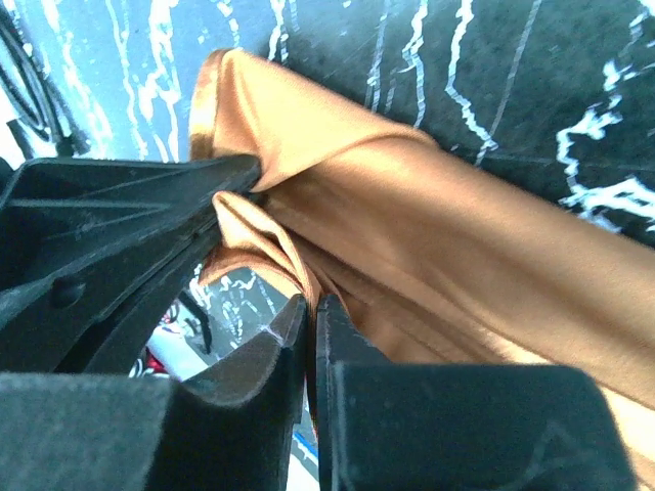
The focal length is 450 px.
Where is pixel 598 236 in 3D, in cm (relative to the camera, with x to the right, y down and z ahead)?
(6.7, -0.2, 10.7)

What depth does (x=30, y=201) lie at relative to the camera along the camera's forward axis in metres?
0.140

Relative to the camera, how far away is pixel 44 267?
13.5 centimetres

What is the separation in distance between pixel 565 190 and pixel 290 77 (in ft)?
0.302

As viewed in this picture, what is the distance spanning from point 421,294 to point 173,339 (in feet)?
1.550

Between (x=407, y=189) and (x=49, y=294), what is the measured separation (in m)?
0.100

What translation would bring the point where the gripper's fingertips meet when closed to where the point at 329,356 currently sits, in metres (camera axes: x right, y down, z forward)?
(0.006, 0.003, -0.061)

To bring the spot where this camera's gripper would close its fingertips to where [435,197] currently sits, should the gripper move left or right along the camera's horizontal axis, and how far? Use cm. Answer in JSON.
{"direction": "right", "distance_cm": 3.6}

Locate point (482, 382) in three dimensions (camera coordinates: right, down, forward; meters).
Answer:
(0.012, 0.010, 0.033)

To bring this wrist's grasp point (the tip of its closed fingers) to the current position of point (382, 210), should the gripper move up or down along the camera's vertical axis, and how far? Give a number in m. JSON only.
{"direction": "up", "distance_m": 0.031}

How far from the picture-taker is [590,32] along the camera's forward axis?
92 mm

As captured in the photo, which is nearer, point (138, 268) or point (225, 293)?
point (138, 268)

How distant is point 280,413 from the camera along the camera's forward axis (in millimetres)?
81

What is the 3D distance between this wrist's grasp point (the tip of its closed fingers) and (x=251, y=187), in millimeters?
48

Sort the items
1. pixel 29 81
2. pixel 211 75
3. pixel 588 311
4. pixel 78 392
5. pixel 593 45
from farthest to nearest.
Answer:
pixel 29 81, pixel 211 75, pixel 588 311, pixel 593 45, pixel 78 392

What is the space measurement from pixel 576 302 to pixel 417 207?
5.0 cm

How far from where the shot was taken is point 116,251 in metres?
0.127

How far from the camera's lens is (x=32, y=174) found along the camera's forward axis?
0.497ft

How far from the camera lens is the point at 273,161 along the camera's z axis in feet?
0.524

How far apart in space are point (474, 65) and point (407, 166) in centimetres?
3.1

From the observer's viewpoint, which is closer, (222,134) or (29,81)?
(222,134)

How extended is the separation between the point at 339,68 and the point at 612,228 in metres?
0.094

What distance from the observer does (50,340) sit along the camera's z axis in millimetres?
113

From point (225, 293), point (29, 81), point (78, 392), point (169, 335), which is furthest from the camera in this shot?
point (169, 335)

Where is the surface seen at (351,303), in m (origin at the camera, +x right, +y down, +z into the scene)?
(0.010, 0.024, 0.184)

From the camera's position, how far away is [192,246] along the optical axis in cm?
14.9
